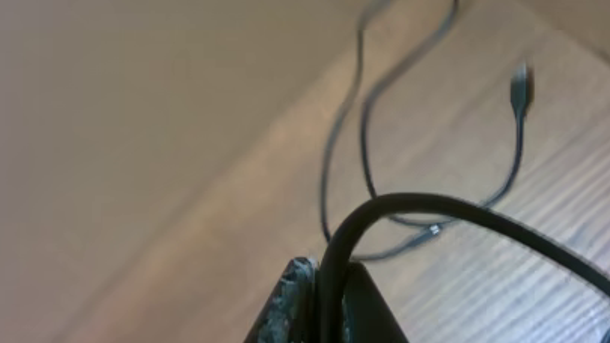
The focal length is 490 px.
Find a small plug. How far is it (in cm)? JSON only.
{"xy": [520, 84], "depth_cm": 44.1}
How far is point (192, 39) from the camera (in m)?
0.485
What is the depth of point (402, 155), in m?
0.482
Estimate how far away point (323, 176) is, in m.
0.528
